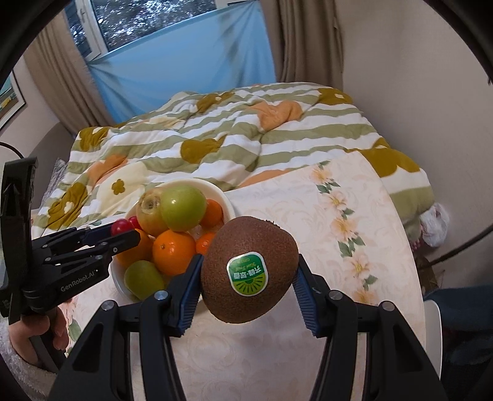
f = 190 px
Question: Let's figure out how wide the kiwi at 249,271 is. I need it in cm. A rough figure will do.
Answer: 5

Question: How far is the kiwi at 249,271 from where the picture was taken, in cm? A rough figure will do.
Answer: 8

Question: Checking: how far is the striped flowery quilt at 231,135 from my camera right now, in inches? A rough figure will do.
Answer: 24

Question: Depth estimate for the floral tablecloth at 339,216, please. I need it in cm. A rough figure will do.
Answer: 24

